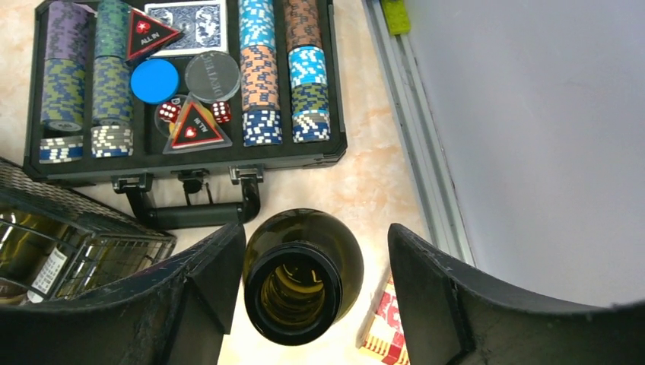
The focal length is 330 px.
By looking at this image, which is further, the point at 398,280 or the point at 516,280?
the point at 516,280

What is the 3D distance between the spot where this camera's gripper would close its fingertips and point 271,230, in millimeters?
46

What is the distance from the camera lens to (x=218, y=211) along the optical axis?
360mm

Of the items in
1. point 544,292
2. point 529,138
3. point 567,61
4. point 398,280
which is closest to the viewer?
point 398,280

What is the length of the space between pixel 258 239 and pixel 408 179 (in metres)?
0.259

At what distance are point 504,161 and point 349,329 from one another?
9.67 inches

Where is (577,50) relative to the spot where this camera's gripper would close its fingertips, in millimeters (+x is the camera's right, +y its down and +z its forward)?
(185, -116, 81)

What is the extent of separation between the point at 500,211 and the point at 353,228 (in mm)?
166

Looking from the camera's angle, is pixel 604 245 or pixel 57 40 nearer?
pixel 604 245

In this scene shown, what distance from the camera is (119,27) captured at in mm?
350

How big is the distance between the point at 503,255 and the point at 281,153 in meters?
0.279

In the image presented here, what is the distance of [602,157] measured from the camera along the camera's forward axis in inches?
9.03

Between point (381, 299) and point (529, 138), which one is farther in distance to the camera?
point (381, 299)

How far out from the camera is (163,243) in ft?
1.163

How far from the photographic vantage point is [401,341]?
34.8 centimetres

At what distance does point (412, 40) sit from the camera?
483mm

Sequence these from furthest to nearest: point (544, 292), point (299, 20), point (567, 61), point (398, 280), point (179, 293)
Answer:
point (299, 20) → point (544, 292) → point (567, 61) → point (398, 280) → point (179, 293)

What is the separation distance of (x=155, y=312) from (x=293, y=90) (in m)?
0.313

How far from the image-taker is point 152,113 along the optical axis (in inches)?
13.96

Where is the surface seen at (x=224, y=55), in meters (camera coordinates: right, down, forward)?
(-0.107, -0.140, 0.354)

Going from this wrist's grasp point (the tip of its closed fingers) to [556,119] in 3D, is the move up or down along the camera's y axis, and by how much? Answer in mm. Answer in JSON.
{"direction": "up", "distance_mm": 73}

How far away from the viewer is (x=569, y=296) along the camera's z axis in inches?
11.39

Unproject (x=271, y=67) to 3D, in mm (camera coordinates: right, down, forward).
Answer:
(-55, -125, 349)

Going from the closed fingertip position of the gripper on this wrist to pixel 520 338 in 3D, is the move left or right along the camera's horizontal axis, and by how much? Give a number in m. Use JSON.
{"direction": "right", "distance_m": 0.035}

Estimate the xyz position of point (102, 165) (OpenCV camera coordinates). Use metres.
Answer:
(-0.226, -0.020, 0.334)

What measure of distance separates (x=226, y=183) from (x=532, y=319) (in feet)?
1.186

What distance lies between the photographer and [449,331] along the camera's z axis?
0.077m
